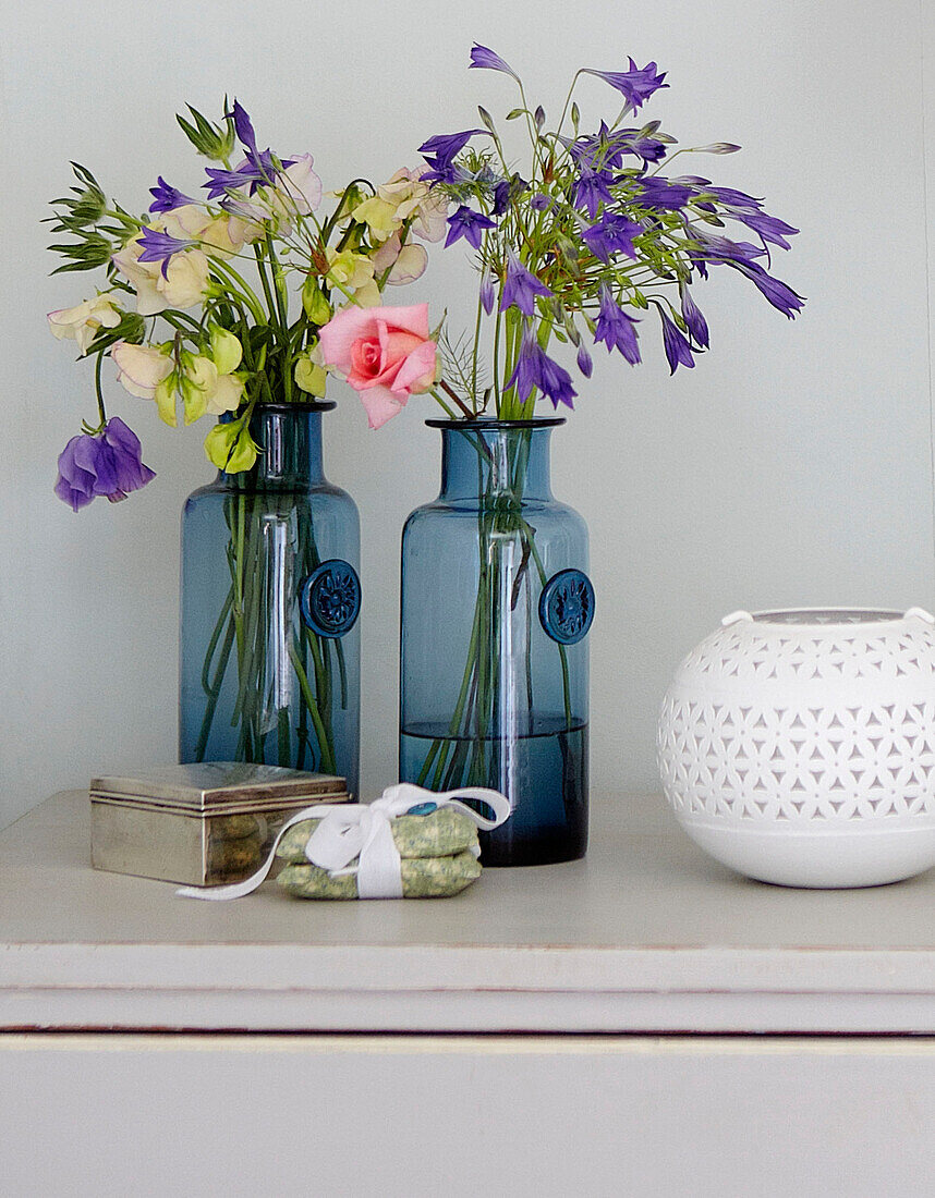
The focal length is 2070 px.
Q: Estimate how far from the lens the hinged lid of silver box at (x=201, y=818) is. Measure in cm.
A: I'd say 104.8 centimeters.
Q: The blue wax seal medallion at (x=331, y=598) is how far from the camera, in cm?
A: 116.1 centimeters.
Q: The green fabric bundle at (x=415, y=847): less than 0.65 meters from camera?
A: no
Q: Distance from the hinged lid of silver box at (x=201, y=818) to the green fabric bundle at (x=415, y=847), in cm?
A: Roughly 11.1 centimeters in a straight line.
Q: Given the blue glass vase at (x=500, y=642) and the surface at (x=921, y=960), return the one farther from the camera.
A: It's the blue glass vase at (x=500, y=642).
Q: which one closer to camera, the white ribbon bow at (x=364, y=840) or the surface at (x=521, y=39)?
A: The white ribbon bow at (x=364, y=840) is in front.
